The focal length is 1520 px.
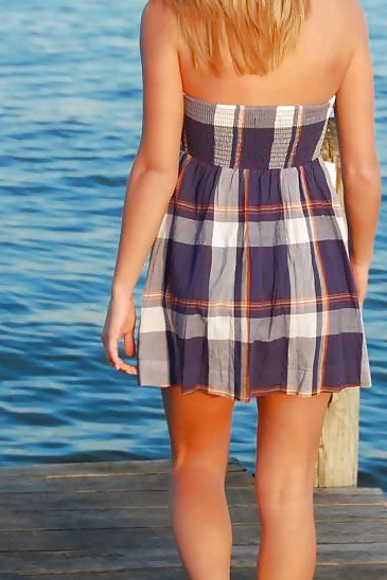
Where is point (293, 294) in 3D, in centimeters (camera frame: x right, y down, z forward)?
(21, 1, 327)

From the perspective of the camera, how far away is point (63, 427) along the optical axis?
8529mm

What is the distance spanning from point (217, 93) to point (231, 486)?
2.23 metres

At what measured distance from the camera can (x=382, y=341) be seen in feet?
32.2

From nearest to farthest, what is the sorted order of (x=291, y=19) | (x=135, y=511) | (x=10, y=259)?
(x=291, y=19) < (x=135, y=511) < (x=10, y=259)

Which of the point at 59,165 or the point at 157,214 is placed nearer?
the point at 157,214

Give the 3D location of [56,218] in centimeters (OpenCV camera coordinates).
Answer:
(-117, -61, 1303)

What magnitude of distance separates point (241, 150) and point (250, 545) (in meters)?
1.80

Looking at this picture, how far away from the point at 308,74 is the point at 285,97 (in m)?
0.07

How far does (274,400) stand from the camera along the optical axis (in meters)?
3.36

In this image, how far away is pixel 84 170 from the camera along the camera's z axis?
49.0 feet

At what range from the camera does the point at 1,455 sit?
26.5ft

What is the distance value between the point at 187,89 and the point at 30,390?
5.96m

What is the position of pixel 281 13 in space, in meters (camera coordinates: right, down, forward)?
(0.18, -0.57, 3.10)

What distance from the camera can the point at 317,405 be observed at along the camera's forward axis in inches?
133

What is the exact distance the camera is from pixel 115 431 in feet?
27.8

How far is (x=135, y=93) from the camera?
64.7 ft

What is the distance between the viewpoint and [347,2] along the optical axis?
3.25 metres

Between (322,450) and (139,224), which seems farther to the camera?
(322,450)

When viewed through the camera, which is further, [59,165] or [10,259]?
[59,165]

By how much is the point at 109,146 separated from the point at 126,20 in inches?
445

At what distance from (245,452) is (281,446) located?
16.0ft

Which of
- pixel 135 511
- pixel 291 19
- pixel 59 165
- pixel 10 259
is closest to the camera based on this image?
pixel 291 19
